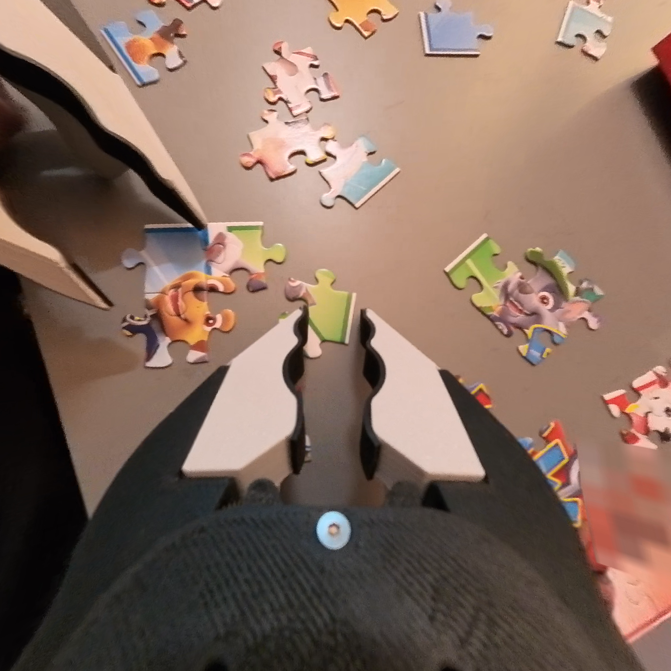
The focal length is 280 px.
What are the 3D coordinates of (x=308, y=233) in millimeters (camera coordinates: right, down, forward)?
(-16, -60, 165)

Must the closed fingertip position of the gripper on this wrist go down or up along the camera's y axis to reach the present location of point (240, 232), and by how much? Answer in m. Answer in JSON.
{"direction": "up", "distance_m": 0.044}

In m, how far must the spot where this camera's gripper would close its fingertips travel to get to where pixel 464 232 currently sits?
0.096

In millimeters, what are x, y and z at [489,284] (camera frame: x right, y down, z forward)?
(93, -31, 170)

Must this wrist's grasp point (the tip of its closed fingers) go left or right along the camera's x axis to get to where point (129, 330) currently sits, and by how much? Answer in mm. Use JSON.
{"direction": "left", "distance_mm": 109}

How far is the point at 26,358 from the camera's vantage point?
0.483ft

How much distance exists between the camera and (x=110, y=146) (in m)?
0.122

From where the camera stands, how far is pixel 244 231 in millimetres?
161

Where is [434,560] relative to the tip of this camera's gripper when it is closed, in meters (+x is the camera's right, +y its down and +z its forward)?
(0.016, 0.051, -0.106)

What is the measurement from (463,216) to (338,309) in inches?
3.89

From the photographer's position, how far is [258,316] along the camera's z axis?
0.513 feet

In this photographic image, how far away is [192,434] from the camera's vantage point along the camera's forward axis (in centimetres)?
7.1

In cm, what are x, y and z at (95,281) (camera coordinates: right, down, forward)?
(-12.8, -2.9, 15.0)

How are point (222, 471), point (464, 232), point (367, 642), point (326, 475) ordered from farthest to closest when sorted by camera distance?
1. point (464, 232)
2. point (326, 475)
3. point (222, 471)
4. point (367, 642)

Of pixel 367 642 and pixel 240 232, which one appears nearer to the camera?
pixel 367 642

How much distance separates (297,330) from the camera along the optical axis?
0.117 meters

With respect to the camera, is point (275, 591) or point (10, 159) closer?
point (275, 591)

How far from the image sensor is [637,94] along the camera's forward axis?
0.648ft

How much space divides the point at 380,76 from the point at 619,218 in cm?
18.1

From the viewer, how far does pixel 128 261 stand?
6.02 inches

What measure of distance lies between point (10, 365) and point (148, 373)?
6.9 centimetres

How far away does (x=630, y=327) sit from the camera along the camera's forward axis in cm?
17.4

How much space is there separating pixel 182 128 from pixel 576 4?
0.946 feet

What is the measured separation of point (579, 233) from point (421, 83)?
141 mm

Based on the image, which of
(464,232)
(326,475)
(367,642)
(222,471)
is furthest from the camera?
(464,232)

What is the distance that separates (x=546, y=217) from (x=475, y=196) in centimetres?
4.8

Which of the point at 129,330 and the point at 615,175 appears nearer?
the point at 129,330
